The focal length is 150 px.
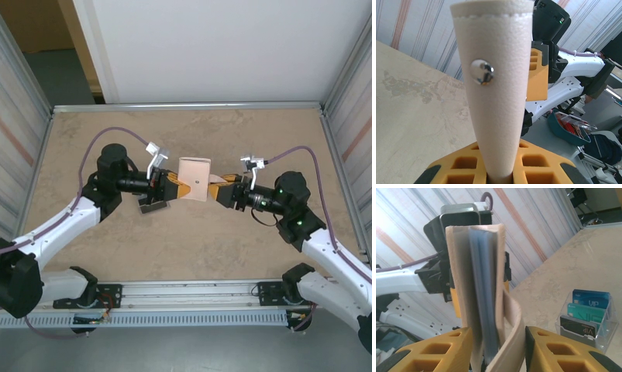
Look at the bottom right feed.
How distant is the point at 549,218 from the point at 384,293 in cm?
77.1

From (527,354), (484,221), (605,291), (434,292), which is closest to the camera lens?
(527,354)

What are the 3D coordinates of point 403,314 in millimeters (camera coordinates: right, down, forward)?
(-259, 98, 412)

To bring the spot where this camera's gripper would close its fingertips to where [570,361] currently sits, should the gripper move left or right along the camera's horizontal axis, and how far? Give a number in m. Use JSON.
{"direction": "right", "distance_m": 0.028}

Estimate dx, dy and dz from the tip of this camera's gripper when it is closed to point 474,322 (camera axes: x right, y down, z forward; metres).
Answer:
(-0.016, -0.005, 0.006)

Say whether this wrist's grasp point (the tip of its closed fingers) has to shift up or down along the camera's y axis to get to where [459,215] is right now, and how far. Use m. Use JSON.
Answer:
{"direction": "up", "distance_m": 0.102}

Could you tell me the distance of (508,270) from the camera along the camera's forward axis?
223 millimetres

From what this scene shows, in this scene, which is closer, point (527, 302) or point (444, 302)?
point (527, 302)

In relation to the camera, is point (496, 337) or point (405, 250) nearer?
point (496, 337)

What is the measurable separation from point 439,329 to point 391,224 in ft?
1.642

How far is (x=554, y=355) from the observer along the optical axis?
0.200ft

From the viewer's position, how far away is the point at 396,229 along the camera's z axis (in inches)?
25.01

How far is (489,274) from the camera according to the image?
87mm

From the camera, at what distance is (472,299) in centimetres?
9.4

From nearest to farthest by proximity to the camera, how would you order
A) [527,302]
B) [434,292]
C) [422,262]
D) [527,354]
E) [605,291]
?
[527,354] → [434,292] → [422,262] → [605,291] → [527,302]

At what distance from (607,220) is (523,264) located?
2.236 meters

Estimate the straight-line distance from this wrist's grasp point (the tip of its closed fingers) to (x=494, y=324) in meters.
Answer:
0.007

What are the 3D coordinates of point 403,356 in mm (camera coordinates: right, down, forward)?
(-38, 31, 60)

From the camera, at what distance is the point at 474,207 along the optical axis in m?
0.169

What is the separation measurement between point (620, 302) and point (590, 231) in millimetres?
464

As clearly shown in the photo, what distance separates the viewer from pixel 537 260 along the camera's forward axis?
32.79 inches

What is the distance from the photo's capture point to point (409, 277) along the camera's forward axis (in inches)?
12.25

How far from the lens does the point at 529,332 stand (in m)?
0.082

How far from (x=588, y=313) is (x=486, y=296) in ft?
1.095

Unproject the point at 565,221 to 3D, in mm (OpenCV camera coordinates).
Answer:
(360, -311, 806)

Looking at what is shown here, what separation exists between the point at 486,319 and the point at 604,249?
0.620 metres

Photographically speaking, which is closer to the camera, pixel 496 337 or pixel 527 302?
pixel 496 337
